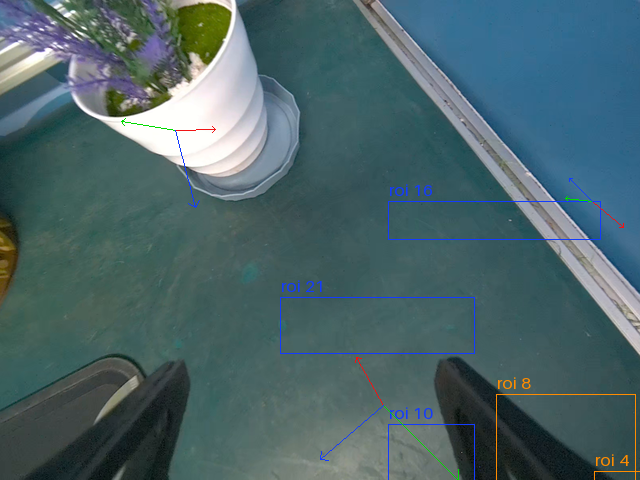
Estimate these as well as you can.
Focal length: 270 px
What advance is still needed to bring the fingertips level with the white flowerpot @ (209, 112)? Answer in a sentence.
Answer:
In the pointing direction, the distance still to close between the jaws and the white flowerpot @ (209, 112) is 13.8 centimeters.
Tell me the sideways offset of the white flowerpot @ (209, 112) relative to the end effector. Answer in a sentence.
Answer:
The left-right offset of the white flowerpot @ (209, 112) with respect to the end effector is 6.8 centimeters to the left.
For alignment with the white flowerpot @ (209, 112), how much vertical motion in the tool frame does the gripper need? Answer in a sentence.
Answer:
In the end effector frame, the vertical misalignment between the approach axis and the white flowerpot @ (209, 112) is 7.4 centimeters up.
